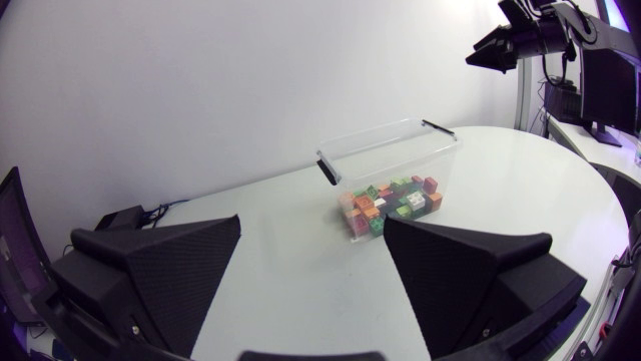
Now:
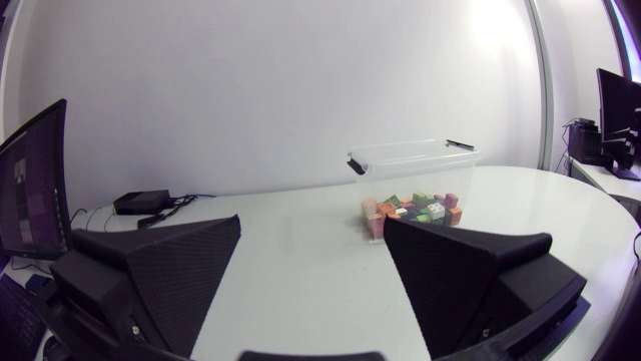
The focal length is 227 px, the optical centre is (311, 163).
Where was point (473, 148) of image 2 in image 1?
[453, 135]
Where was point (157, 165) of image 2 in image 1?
[124, 181]
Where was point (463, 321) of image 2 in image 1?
on the gripper
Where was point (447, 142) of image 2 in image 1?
[423, 122]
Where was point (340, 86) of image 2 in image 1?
[298, 64]
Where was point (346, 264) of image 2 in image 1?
[331, 271]
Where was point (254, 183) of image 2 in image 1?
[224, 179]
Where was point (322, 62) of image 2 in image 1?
[275, 40]
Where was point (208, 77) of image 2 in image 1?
[154, 79]
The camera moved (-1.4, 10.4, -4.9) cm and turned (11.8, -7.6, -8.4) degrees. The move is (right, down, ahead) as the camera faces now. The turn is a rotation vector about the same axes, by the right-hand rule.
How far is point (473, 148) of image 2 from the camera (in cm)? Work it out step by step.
Match in image 1: (453, 135)
Lens distortion: too large to triangulate
Depth by eye ≈ 42.2 cm
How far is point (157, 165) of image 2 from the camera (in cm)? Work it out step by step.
Match in image 1: (124, 181)
Lens distortion: too large to triangulate
Depth by eye ≈ 77.7 cm
